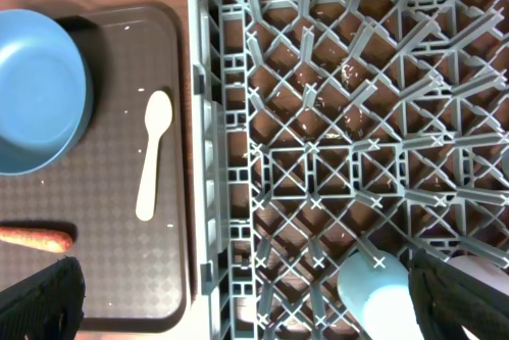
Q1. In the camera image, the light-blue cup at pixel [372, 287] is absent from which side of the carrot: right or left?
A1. left

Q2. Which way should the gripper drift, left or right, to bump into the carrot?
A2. left

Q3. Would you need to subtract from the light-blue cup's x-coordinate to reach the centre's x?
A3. yes

